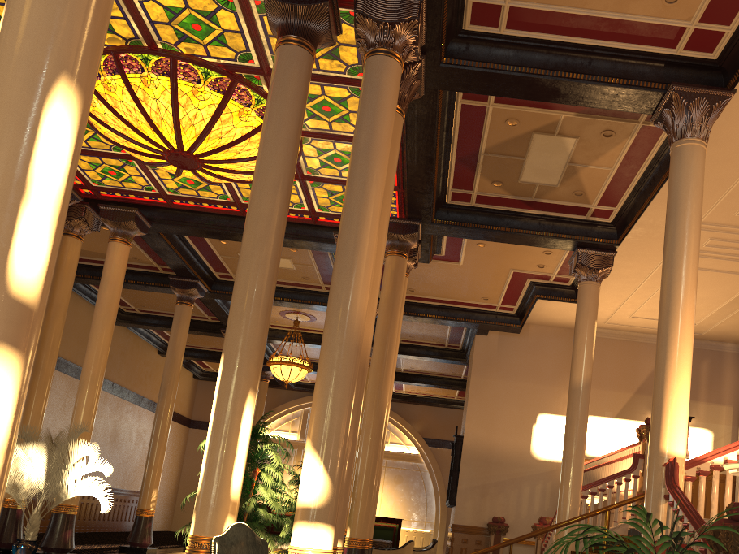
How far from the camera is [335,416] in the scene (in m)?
5.80

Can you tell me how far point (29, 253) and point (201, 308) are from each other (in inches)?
665

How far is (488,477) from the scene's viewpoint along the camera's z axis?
15.8 metres

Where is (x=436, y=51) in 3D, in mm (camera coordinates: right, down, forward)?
(667, -2229, 7650)

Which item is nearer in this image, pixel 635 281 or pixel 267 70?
pixel 267 70

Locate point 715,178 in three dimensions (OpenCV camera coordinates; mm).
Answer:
(4726, -1363, 9725)

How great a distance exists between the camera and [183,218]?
13177 mm

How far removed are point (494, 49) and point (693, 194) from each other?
8.40ft

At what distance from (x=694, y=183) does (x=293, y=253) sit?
28.6 ft

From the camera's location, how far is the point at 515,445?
52.5ft

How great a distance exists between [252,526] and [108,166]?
7634mm

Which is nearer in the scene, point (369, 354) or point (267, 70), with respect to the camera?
point (369, 354)

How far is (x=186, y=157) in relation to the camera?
9947mm

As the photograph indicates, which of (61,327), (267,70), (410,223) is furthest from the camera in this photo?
(61,327)

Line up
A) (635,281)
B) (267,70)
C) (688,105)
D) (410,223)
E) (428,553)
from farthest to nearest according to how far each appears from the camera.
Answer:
(428,553)
(635,281)
(410,223)
(267,70)
(688,105)

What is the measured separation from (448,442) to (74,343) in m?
14.2

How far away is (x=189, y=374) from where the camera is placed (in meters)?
27.6

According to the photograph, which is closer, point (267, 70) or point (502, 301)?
point (267, 70)

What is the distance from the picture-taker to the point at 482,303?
616 inches

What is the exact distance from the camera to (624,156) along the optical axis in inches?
369

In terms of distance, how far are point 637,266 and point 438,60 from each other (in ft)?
22.6

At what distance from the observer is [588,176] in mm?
10000

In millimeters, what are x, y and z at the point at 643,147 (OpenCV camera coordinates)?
(3456, -1633, 9130)
